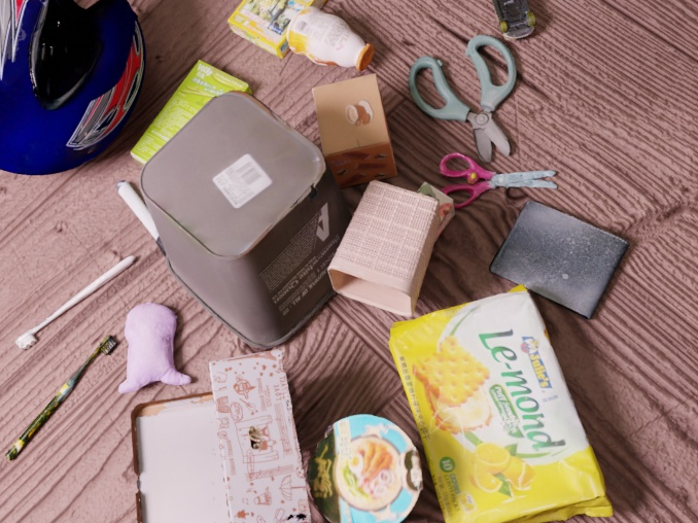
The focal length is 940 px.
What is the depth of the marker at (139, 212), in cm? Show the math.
Opposite edges: (116, 184), (162, 246)
Physical size parallel to the image plane ≈ 9.6 cm
Size in pixels = √((162 - 116)² + (246 - 184)²) = 77 px
Depth = focal length · physical size / size in pixels = 940 · 9.6 / 77 = 117.2 cm
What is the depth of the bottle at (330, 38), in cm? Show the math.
Opposite edges: (288, 25), (372, 57)
Physical size parallel to the image plane ≈ 11.3 cm
Size in pixels = √((372 - 288)² + (57 - 25)²) = 90 px
Depth = focal length · physical size / size in pixels = 940 · 11.3 / 90 = 118.0 cm
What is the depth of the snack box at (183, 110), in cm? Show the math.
Opposite edges: (131, 156), (243, 81)
Physical size parallel to the image plane ≈ 17.3 cm
Size in pixels = √((243 - 131)² + (156 - 81)²) = 135 px
Depth = focal length · physical size / size in pixels = 940 · 17.3 / 135 = 120.5 cm
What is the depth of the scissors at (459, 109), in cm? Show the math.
Opposite edges: (485, 34), (485, 162)
Physical size parallel to the image plane ≈ 15.3 cm
Size in pixels = 162 - 34 = 128 px
Depth = focal length · physical size / size in pixels = 940 · 15.3 / 128 = 112.4 cm
